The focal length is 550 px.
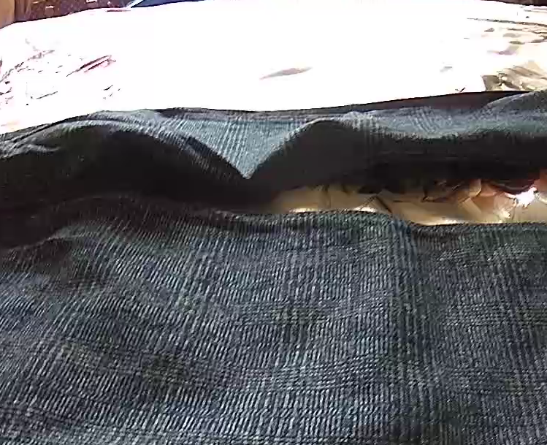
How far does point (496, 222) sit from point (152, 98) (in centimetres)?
36.7

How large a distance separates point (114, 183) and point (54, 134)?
55mm

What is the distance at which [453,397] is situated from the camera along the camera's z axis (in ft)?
0.65

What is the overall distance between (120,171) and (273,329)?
0.503 ft

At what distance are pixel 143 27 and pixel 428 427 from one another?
3.023 feet

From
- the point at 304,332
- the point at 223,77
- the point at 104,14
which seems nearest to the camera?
the point at 304,332

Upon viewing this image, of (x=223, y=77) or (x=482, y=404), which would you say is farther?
(x=223, y=77)

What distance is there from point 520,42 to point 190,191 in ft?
1.91

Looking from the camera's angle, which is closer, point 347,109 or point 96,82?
point 347,109

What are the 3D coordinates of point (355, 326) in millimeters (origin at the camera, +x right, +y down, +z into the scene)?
(36, 46, 236)

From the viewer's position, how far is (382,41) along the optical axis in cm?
69.4

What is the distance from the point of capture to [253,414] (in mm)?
197

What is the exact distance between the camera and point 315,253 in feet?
0.94

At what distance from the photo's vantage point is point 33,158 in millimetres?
319

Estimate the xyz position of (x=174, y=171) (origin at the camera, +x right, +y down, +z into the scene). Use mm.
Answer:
(-61, -33, 337)

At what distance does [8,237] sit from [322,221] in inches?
7.31

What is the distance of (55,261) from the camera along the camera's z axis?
0.27 meters

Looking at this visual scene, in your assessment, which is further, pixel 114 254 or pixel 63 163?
pixel 63 163

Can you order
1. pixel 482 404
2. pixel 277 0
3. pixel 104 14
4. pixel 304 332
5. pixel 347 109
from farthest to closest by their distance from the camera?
1. pixel 104 14
2. pixel 277 0
3. pixel 347 109
4. pixel 304 332
5. pixel 482 404

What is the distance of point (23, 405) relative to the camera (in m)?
0.19

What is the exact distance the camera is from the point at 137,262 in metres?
0.27

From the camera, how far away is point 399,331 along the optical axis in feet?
0.75

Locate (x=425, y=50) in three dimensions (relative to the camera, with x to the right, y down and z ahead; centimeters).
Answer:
(18.4, -22.6, 64.9)
